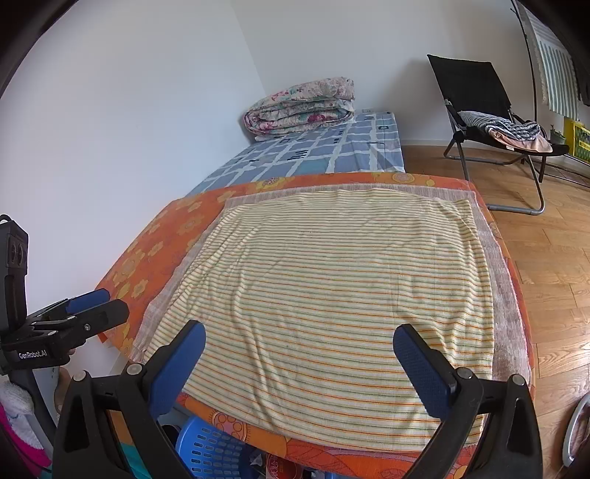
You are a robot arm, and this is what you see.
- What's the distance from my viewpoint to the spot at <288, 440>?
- roughly 194 mm
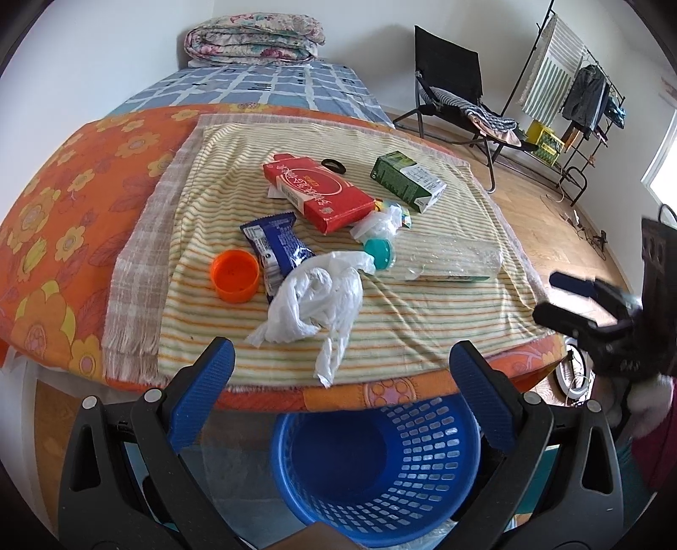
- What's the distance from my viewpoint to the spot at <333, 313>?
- roughly 215 mm
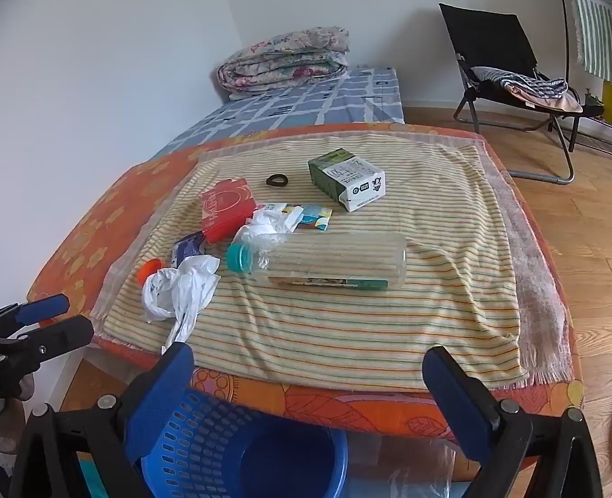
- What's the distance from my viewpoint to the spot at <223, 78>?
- roughly 1316 mm
